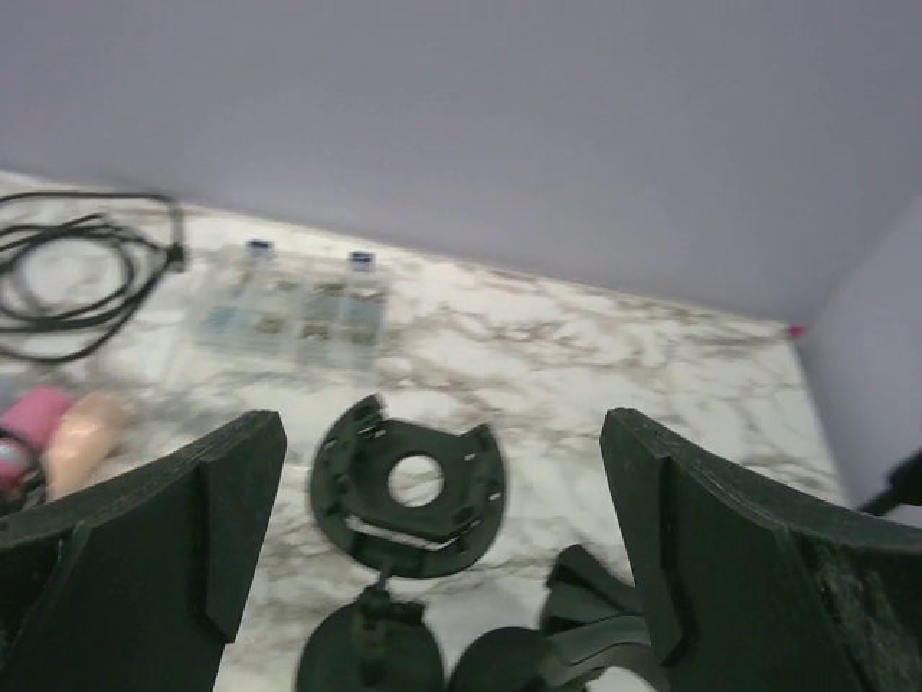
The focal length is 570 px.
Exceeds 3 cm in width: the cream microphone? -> yes
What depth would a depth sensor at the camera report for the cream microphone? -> Somewhere near 47.0 cm.
